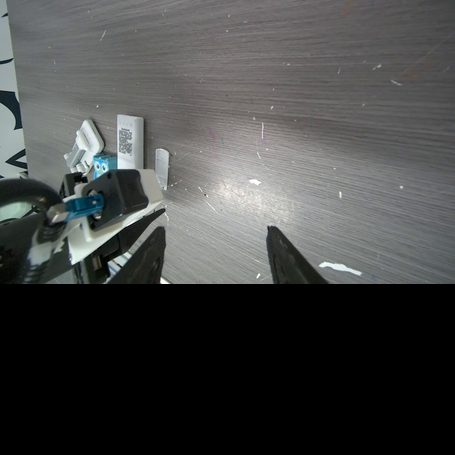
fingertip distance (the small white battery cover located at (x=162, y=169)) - 6.9 inches.
